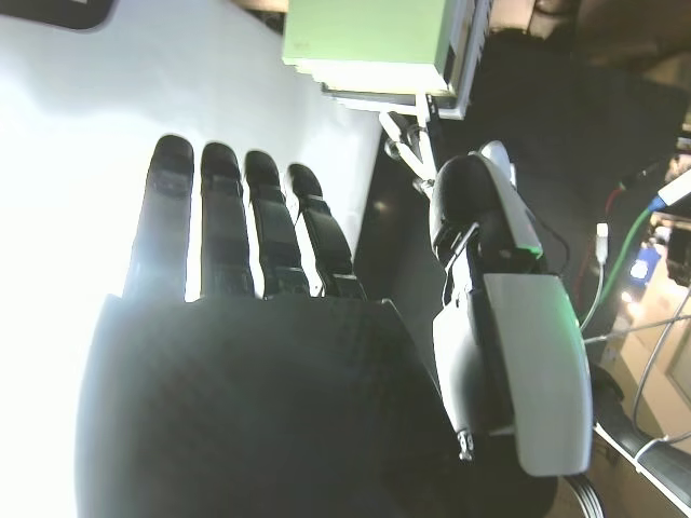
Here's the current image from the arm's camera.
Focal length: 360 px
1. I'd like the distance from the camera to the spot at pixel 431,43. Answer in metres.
Depth: 0.316 metres.
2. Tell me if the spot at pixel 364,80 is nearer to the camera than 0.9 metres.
Yes.
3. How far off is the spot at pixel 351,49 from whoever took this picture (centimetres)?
33.5 centimetres.
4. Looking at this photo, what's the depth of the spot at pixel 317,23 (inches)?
13.7 inches or so.
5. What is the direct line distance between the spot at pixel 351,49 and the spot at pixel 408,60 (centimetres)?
Looks like 5.8 centimetres.
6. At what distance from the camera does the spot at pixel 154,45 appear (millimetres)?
It's 381 millimetres away.
